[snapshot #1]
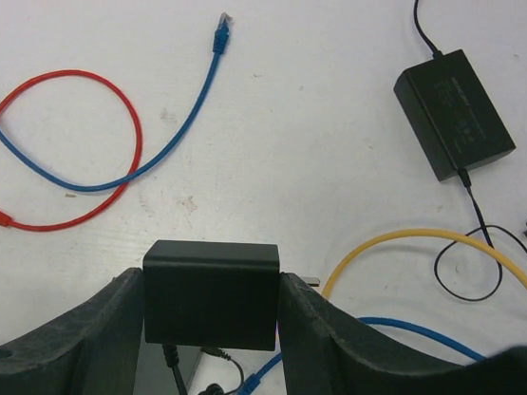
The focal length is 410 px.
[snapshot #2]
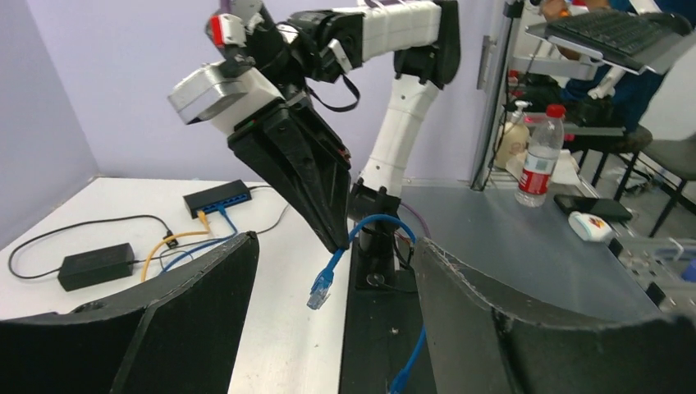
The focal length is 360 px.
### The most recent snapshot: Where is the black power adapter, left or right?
left

